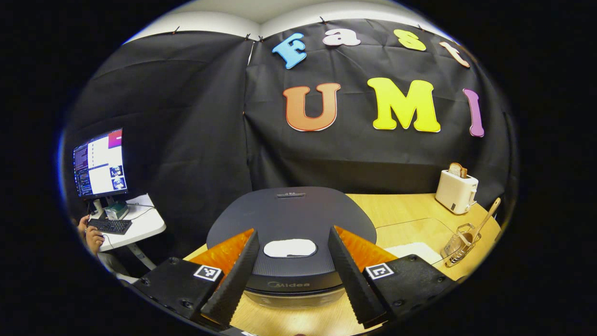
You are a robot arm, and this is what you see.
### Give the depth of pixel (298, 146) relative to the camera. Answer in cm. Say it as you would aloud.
seventy-three centimetres

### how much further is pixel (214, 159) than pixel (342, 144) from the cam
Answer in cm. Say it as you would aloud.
ten centimetres

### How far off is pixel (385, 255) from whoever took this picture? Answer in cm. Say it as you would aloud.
eight centimetres

